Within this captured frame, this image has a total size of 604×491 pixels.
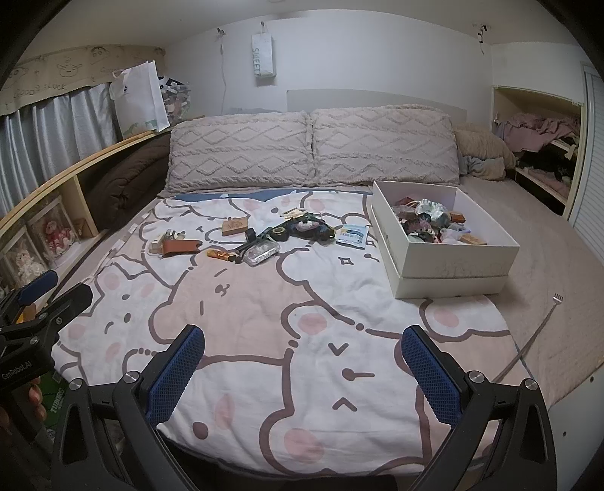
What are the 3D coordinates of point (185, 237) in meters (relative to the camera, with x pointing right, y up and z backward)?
(-0.343, 0.067, -0.608)

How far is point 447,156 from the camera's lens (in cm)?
81.7

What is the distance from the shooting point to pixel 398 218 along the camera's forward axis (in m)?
0.487

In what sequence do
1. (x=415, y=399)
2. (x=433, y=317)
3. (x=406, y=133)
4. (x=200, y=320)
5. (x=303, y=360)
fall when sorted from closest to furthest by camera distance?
(x=415, y=399)
(x=303, y=360)
(x=433, y=317)
(x=200, y=320)
(x=406, y=133)

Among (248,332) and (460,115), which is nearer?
(248,332)

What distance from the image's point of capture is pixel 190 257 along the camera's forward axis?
0.526m

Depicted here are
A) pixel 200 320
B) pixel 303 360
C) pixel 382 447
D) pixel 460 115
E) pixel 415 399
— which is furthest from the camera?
pixel 460 115

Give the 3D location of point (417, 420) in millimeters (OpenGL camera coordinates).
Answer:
(135, -190, -206)

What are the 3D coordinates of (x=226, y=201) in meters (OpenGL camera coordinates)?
(-0.263, 0.199, -0.740)

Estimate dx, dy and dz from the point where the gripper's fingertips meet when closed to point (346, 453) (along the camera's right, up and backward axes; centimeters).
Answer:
(4.5, -17.6, -5.9)

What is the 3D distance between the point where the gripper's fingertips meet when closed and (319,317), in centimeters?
24.6

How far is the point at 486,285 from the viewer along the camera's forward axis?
360 millimetres

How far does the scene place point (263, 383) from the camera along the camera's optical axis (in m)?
0.274

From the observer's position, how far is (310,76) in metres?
1.052

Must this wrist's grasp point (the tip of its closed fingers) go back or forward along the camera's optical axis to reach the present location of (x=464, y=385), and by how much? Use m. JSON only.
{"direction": "back", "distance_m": 0.070}

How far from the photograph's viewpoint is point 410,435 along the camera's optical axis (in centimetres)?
19.2

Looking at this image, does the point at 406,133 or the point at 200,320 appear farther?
the point at 406,133

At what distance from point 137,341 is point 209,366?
0.162 meters

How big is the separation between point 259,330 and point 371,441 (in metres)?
0.233

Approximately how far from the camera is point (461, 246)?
319 millimetres

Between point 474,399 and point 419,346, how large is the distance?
41mm

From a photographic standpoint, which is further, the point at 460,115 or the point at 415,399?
the point at 460,115

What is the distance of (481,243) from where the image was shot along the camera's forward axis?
404 mm

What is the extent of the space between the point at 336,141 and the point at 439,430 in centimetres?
98.7

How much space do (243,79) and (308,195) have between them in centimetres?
106.6

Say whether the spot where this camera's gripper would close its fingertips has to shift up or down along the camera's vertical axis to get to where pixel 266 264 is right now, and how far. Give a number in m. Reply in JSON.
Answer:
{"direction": "up", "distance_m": 0.027}

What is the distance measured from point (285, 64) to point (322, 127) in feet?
2.013
